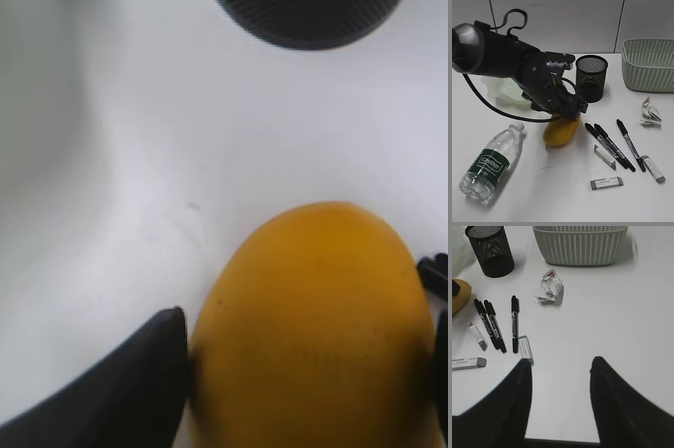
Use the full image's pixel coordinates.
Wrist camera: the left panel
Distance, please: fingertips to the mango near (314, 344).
The mango near (314, 344) is 19mm away.
